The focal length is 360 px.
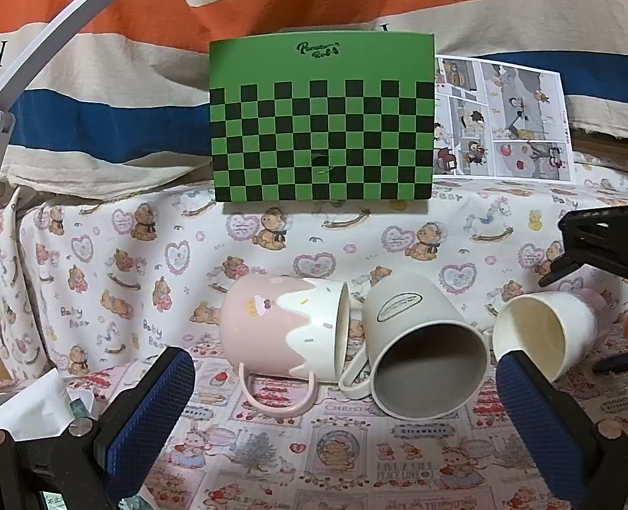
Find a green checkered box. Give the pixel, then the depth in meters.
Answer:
(321, 121), 0.248 meters

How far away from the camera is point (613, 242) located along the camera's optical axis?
0.578 feet

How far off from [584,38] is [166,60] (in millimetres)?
485

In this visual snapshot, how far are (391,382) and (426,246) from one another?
119 millimetres

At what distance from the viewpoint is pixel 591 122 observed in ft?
1.073

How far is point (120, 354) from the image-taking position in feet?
1.191

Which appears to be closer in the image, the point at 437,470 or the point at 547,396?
the point at 547,396

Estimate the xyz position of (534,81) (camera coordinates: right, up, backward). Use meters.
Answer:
(0.276, 0.221, -0.352)

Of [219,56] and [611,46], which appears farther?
[611,46]

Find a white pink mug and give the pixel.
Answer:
(549, 333)

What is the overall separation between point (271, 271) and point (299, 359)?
0.301ft

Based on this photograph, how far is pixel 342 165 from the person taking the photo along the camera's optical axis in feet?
0.852

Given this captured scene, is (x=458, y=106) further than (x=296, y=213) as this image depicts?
Yes

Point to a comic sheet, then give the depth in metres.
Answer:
(508,121), 0.353 metres

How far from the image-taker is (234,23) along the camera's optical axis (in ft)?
0.947

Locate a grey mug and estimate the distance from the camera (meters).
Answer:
[423,354], 0.269 meters

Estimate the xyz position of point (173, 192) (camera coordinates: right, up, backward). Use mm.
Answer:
(-129, 56, -306)

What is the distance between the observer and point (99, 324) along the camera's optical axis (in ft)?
1.175

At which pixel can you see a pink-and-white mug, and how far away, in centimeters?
(286, 333), 24.4 centimeters

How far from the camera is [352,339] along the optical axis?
0.998ft

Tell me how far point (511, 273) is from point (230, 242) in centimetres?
25.6

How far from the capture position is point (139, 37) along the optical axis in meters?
0.270
